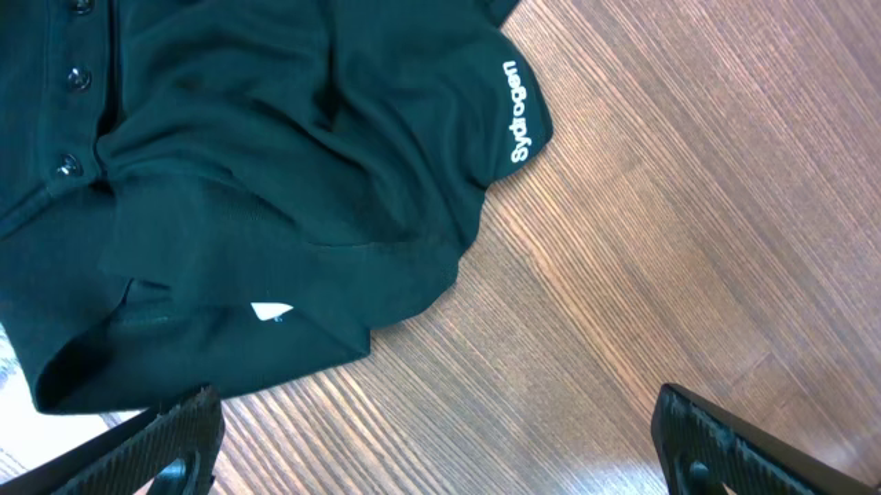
Aligning with the black garment seen at [258, 145]. Lateral correction? Vertical correction?
A. 7.9cm left / 2.7cm down
B. 7.9cm right / 2.7cm down
C. 7.9cm left / 2.7cm up
D. 7.9cm right / 2.7cm up
C.
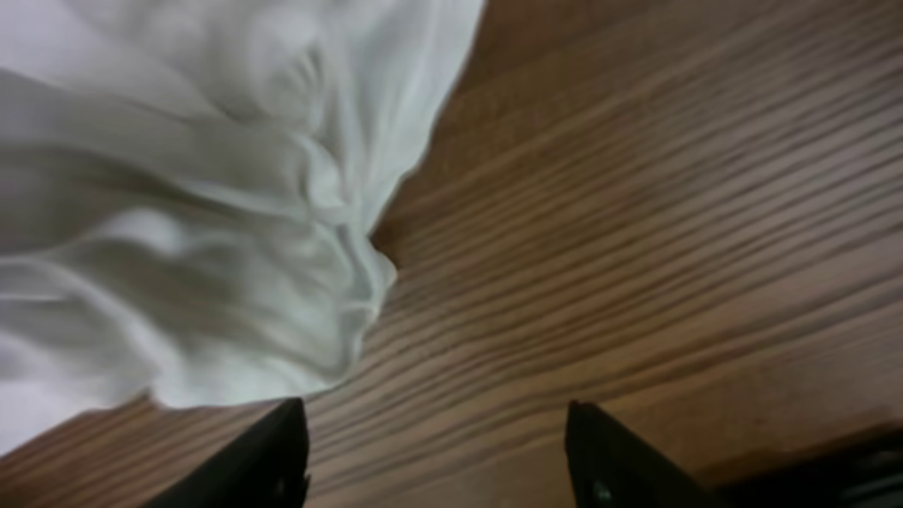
Aligning with the white fabric seen at [217, 120]. Lateral correction? Vertical correction?
A. 8.6cm right / 4.6cm down
B. 8.6cm right / 4.6cm up
C. 8.6cm left / 4.6cm up
D. 8.6cm left / 4.6cm down
C.
